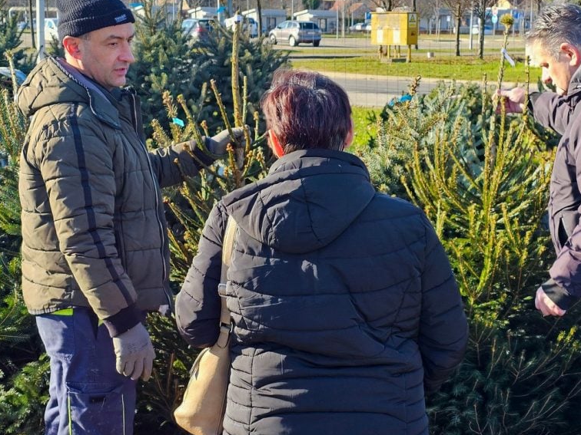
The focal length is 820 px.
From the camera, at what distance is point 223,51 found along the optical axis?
7860 mm

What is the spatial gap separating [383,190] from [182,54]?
4133mm

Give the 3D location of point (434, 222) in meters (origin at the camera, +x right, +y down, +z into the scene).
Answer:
(0.68, 0.02, 3.88)

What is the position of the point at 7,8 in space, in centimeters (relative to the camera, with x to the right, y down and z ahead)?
(-389, -288, 1144)

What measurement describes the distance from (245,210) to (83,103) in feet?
3.04

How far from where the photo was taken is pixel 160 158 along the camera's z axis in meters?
3.55

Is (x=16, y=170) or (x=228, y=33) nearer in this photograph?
(x=16, y=170)

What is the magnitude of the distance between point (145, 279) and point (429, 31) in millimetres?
37461

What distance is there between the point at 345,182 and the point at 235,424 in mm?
715

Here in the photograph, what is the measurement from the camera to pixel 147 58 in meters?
7.87

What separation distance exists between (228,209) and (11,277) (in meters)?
1.99

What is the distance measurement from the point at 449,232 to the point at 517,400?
0.88 m

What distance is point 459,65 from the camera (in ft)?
65.8

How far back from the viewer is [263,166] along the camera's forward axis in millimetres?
3849

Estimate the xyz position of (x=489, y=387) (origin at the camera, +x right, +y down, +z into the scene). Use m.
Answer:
(0.82, 0.71, 3.40)

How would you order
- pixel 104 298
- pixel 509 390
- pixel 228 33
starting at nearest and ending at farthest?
pixel 104 298 < pixel 509 390 < pixel 228 33

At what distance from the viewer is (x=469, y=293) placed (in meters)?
3.65

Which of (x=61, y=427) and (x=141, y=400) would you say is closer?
(x=61, y=427)

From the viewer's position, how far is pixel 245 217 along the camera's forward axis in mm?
2159

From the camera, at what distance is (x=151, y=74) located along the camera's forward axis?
25.2ft

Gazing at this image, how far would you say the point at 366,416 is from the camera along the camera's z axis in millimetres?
2141

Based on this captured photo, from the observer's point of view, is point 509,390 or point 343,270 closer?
point 343,270

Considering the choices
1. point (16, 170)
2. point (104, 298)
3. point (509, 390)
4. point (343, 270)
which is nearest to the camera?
point (343, 270)
